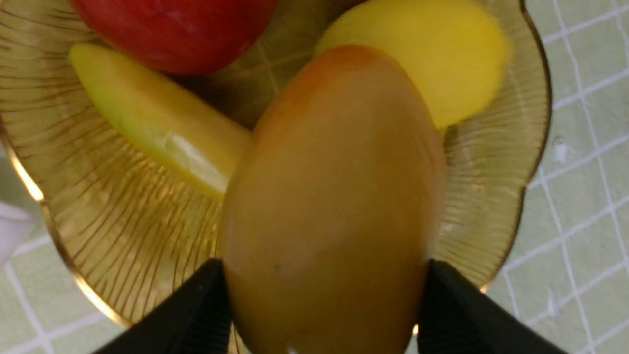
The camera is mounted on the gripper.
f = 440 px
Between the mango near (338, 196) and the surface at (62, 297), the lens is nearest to the mango near (338, 196).
